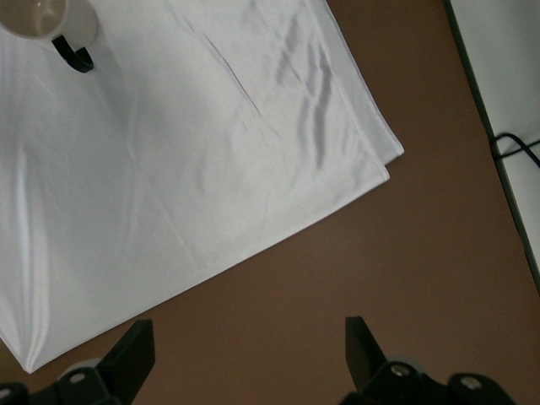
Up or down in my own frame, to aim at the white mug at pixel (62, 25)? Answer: up
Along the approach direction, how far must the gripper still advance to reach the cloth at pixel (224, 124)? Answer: 0.352 m
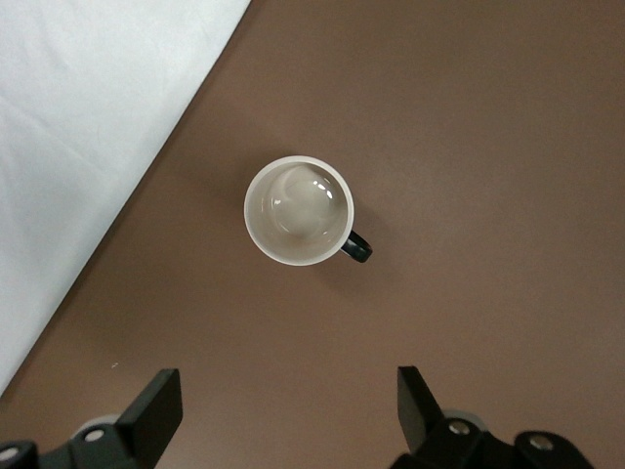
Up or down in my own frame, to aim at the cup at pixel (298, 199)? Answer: up
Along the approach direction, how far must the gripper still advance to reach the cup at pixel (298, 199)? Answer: 0.250 m
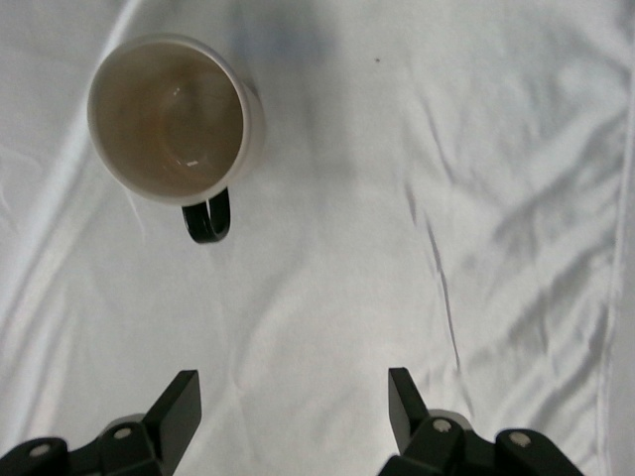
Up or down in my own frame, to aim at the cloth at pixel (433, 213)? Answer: up
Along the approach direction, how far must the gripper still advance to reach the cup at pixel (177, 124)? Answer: 0.149 m
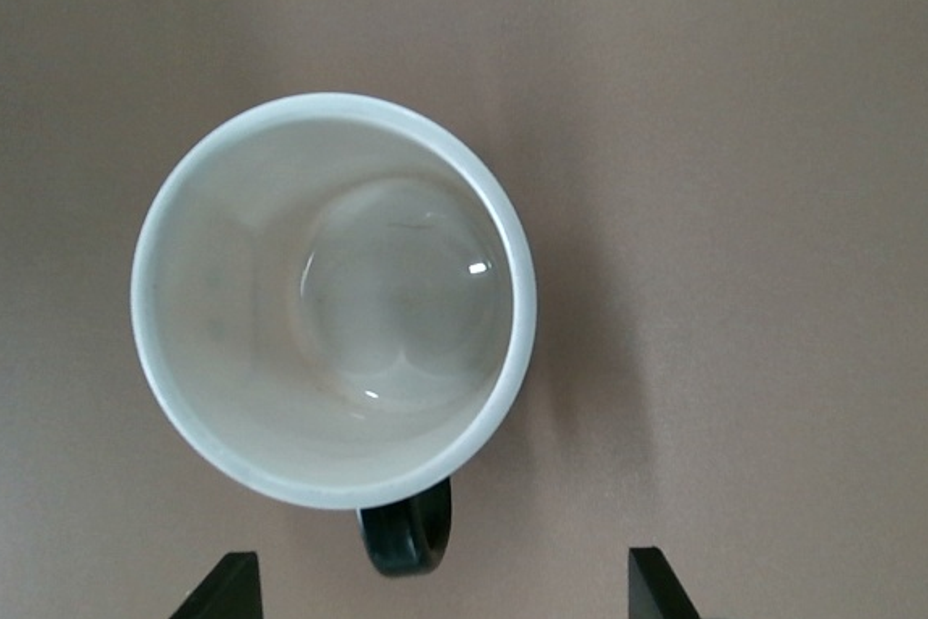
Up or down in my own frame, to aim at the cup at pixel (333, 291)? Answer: up
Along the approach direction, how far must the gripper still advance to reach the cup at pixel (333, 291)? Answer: 0.072 m
